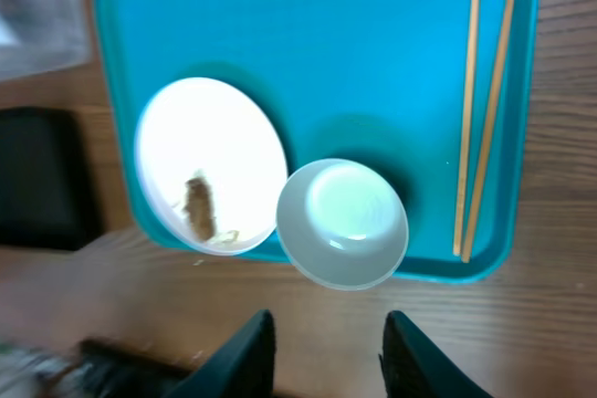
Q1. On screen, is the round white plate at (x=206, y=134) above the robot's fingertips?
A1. Yes.

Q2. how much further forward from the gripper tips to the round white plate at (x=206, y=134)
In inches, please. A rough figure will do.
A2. 12 in more.

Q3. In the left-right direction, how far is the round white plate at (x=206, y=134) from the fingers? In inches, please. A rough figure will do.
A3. 5 in left or so.

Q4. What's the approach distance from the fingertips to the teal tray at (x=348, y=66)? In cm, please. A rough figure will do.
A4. Around 27 cm to go.

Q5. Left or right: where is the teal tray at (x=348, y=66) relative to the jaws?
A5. The answer is right.

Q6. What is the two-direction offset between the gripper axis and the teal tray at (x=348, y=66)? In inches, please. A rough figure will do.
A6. Shift 1 in right and 2 in up.

